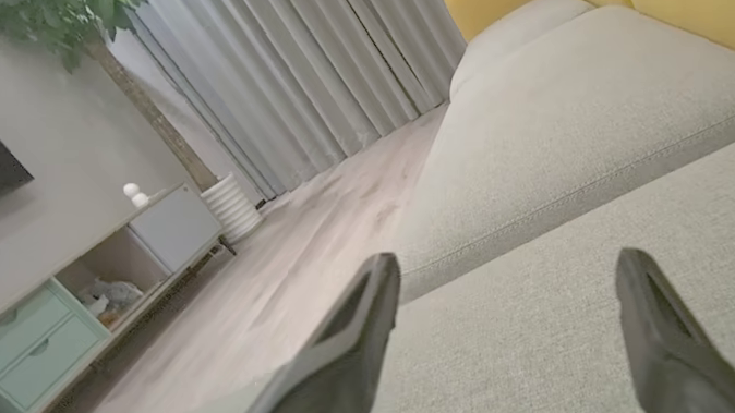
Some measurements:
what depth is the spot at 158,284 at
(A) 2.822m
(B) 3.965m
A
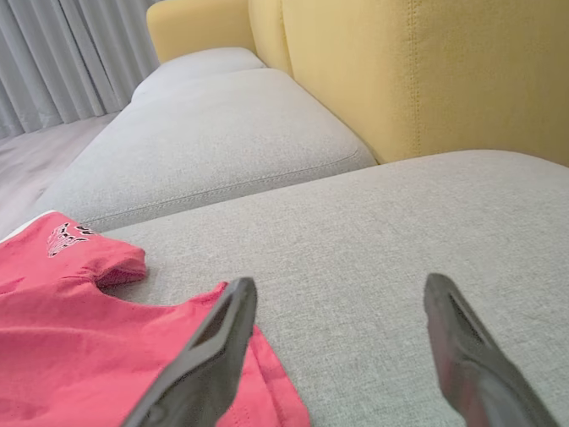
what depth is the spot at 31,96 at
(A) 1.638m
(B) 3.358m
B
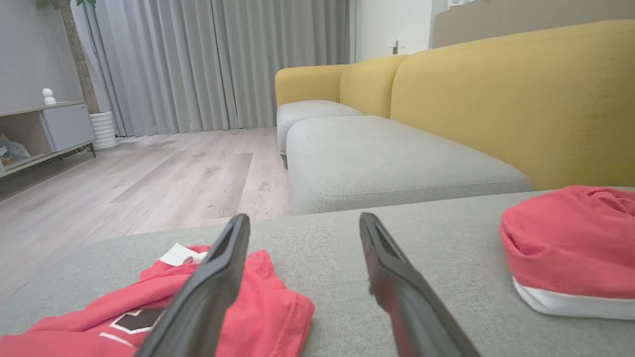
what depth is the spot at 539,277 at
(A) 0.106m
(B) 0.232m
B
